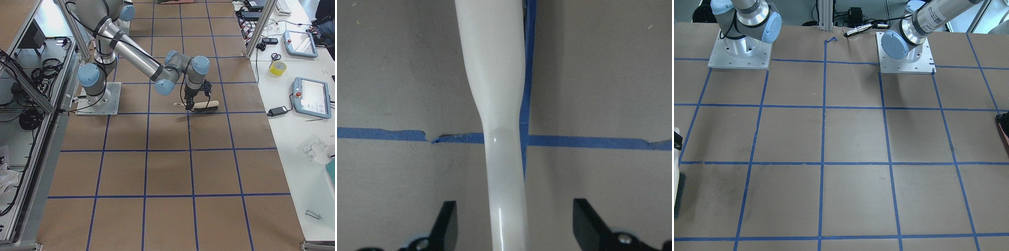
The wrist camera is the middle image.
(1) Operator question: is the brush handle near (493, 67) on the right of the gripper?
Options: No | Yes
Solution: No
